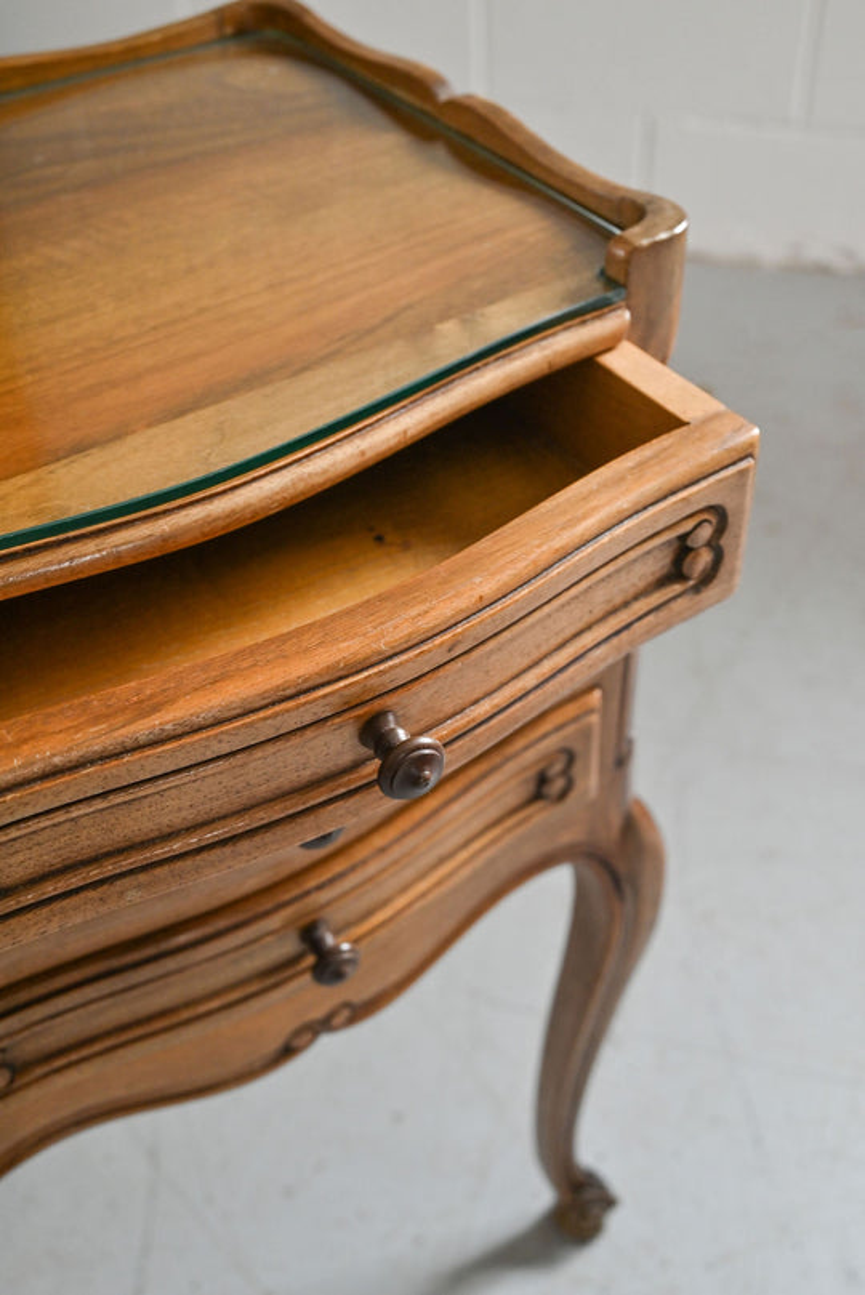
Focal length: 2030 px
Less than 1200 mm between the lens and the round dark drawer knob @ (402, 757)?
yes
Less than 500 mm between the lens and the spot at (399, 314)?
no
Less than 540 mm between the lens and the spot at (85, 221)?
no
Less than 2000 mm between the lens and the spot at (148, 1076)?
yes
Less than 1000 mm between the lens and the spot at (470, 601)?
yes
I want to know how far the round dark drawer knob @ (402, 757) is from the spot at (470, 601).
63 mm
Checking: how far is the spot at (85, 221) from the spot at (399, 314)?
167 mm
